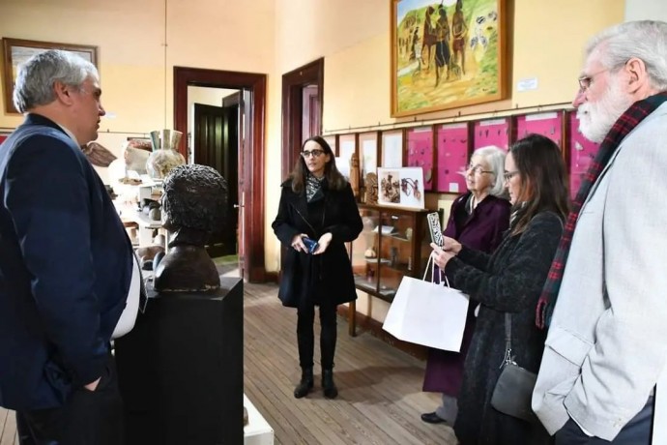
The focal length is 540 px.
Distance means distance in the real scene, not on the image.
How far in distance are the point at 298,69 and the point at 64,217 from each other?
4.95 meters

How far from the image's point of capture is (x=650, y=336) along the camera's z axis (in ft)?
3.44

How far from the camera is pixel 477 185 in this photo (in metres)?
2.69

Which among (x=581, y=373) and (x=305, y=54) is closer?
(x=581, y=373)

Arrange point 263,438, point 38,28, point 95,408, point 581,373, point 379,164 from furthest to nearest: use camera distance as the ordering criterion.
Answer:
point 38,28, point 379,164, point 263,438, point 95,408, point 581,373

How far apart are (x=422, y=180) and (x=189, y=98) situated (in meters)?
6.34

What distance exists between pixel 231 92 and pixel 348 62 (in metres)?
4.14

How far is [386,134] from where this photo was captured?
4355mm

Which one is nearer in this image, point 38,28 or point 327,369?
point 327,369

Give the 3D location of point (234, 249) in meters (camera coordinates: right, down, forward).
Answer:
(-1.62, 0.43, 8.91)

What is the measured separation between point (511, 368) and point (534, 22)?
2124 millimetres

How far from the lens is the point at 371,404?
3174 mm

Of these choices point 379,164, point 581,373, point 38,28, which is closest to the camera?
point 581,373

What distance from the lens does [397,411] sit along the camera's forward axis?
10.1ft

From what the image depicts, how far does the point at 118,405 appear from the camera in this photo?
149cm

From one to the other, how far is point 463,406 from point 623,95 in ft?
4.66

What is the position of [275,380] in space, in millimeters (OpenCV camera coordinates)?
(-373, 1025, 3533)

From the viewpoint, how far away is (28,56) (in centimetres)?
549

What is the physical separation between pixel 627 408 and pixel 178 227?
136cm

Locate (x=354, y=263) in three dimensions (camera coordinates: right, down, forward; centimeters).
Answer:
(18, 35, 470)

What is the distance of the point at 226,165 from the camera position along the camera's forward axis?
27.4ft

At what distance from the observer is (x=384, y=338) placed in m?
4.35

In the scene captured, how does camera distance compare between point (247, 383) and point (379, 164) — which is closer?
point (247, 383)
